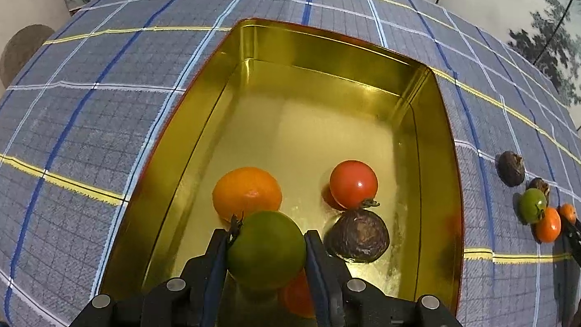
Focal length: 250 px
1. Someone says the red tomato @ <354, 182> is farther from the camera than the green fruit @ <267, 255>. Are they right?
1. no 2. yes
2.
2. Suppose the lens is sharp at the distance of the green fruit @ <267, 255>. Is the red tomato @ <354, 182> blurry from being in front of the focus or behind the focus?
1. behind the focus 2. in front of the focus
1.
